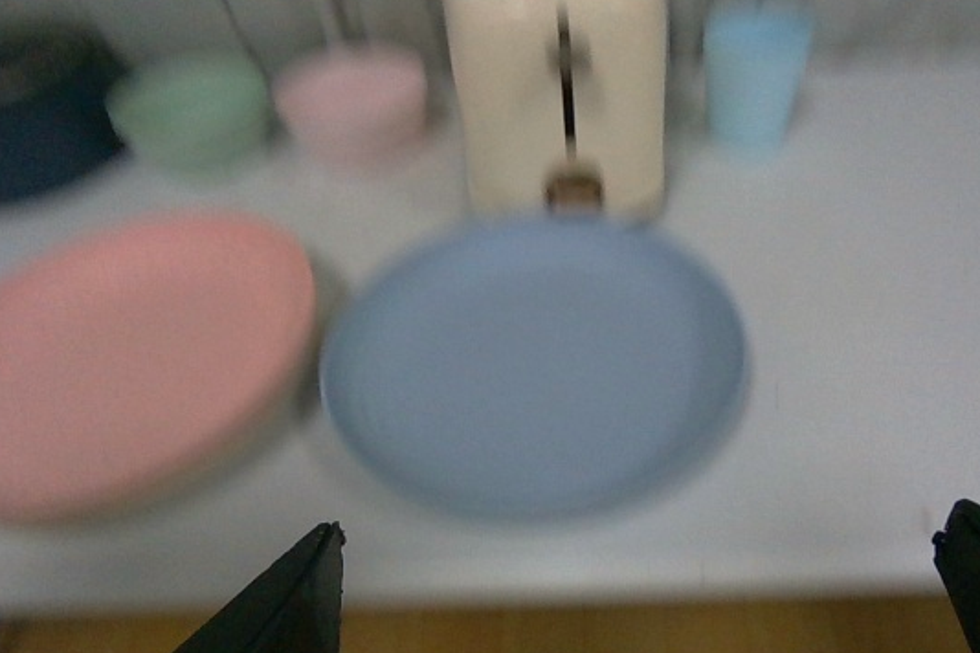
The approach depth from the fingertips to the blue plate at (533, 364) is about 12.2 in.
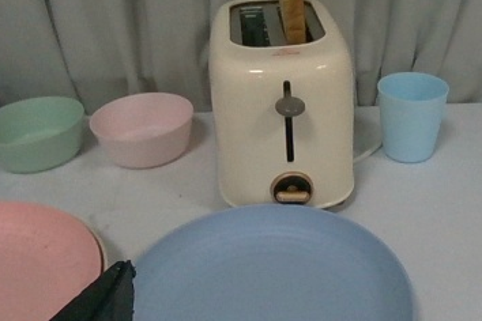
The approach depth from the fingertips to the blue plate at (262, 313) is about 8.9 in.
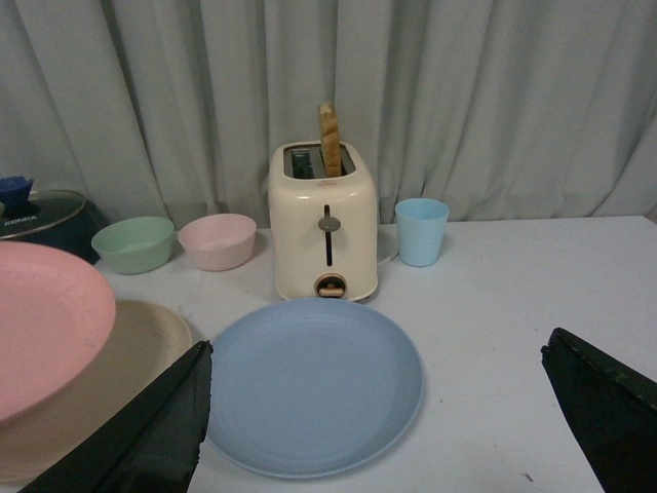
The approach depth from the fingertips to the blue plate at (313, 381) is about 8.8 in.
